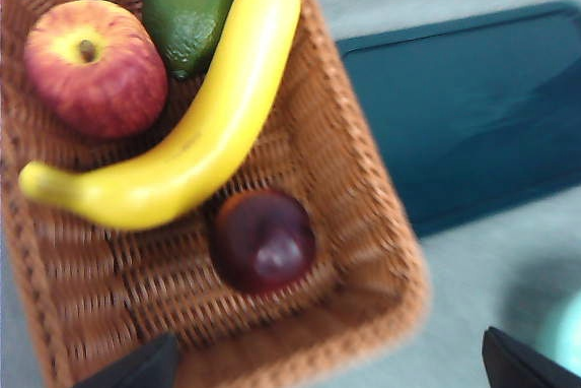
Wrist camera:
If this photo were flipped vertically, would the apple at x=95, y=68 appear on the left or right side of the gripper?
left
Does a band rising from the image's bottom edge touch the banana before it touches the apple?
yes
Which way should the wrist camera pan, left or right, to bring the apple to the middle of the image?
left
In a NumPy image array indexed as img[row, col] with row 0 at the top, is the row index of the banana larger than that of the apple?
yes
If the image were rotated a full 360 degrees, which side would the wicker basket at x=102, y=289 be on, right or left?
left
Seen through the front of a slide of this image, which side holds the banana, left or right?
left
